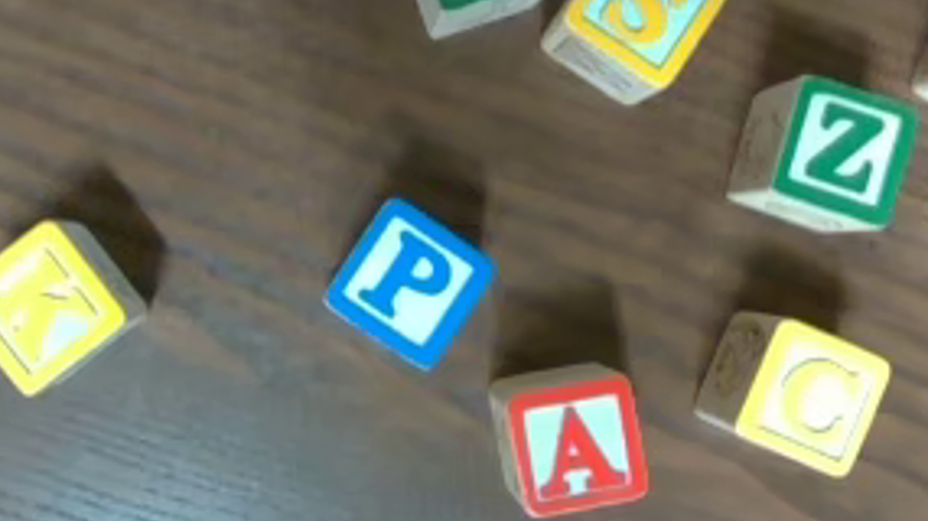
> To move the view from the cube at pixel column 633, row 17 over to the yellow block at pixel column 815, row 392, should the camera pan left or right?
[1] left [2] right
[2]
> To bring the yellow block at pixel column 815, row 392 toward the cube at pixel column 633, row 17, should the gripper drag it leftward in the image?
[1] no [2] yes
[2]
